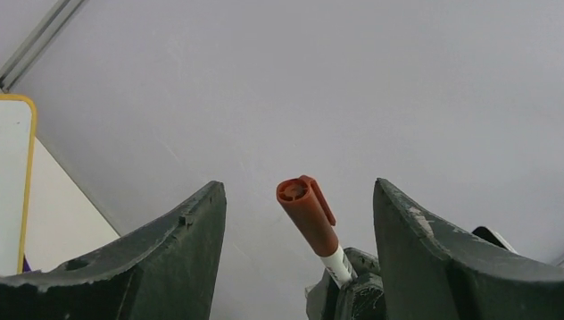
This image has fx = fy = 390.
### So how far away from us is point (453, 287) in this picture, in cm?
6.7 centimeters

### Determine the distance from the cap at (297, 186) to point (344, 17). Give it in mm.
633 millimeters

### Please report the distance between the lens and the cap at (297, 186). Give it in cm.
12.9 centimeters

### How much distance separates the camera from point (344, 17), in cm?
69.1 centimeters

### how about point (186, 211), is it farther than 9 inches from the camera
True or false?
False

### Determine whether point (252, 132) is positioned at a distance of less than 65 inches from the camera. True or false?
True

